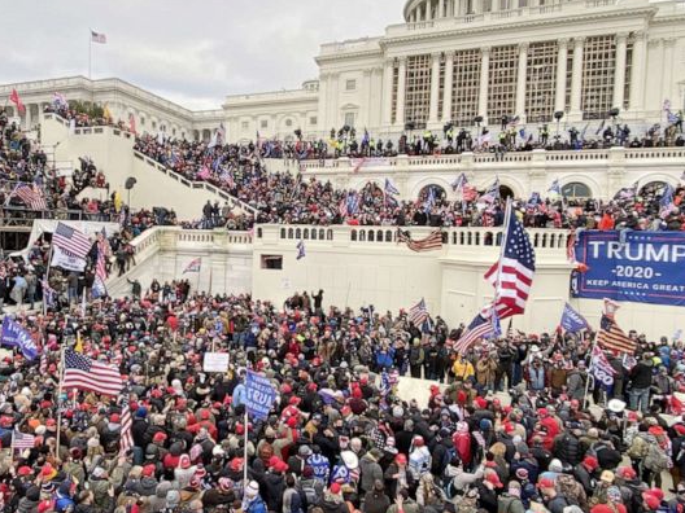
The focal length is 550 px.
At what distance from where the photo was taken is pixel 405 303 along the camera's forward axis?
22.0 m

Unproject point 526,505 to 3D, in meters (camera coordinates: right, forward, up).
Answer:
(2.32, 7.75, -3.29)

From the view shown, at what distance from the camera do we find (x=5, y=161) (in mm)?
25940

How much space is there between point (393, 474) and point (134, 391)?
569 centimetres

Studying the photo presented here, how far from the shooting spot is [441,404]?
437 inches

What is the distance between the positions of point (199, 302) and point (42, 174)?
14.8 meters

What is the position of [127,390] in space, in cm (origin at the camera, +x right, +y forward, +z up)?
(-440, 1070, -274)

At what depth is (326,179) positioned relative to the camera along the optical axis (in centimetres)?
3758

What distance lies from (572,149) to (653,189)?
5.99 metres

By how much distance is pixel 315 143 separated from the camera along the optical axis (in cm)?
4430

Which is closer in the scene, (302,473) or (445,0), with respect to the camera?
(302,473)

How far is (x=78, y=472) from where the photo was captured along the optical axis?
722 cm

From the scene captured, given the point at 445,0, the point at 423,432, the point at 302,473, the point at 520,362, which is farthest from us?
the point at 445,0

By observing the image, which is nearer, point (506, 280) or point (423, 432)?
point (423, 432)

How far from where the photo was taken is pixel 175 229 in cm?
2526

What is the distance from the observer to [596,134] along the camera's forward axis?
40932 mm

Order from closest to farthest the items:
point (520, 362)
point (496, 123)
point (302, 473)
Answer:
point (302, 473), point (520, 362), point (496, 123)

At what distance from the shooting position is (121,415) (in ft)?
30.8

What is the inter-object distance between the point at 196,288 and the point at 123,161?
39.4 ft

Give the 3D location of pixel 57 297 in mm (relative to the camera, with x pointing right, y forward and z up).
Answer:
(-10983, 19792, -1580)

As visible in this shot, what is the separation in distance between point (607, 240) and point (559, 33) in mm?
35867

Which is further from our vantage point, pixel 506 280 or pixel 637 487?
pixel 506 280

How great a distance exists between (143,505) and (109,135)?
29065mm
